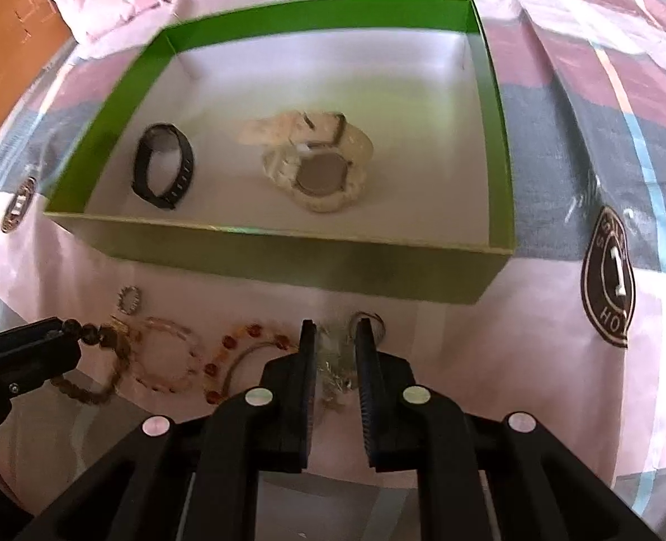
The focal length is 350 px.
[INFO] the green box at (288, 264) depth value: 6.4 inches.
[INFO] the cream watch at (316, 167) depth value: 8.1 inches.
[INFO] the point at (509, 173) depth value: 4.8 inches.
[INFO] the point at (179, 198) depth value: 9.3 inches.
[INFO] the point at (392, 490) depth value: 5.9 inches.
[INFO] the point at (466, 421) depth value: 2.9 inches.
